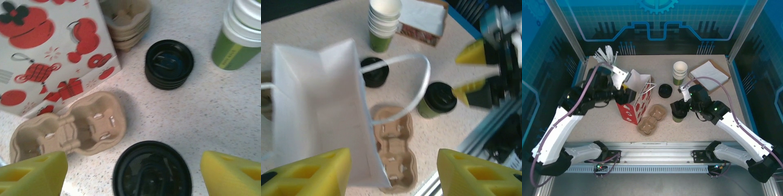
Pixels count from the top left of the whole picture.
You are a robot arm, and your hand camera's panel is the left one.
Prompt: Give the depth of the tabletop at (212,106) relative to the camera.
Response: About 30.7 centimeters

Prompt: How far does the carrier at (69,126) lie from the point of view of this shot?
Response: About 28.3 centimeters

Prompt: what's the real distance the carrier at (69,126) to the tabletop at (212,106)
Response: About 26.8 centimeters

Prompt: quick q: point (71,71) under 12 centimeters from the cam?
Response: No

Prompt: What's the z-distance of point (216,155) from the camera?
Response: About 8.0 centimeters

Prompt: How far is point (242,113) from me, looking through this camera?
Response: About 29.5 centimeters

